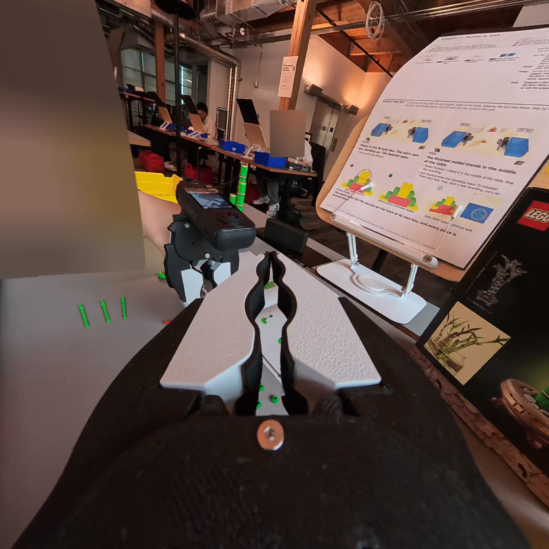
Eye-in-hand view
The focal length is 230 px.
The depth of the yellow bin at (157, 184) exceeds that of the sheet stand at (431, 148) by 11.0 in.
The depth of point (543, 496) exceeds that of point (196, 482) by 7.1 in.
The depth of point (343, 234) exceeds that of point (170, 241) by 119.6 in.
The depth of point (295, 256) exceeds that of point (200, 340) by 21.0 in.
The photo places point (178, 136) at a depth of 114.5 in.
